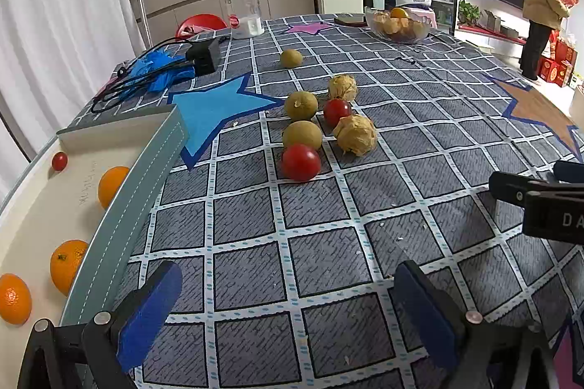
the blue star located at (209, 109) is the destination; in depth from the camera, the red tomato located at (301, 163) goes farther
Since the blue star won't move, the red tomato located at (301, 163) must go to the left in the image to meet it.
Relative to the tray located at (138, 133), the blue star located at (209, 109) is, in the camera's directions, 6.2 cm to the right, 2.9 cm up and 3.6 cm forward.
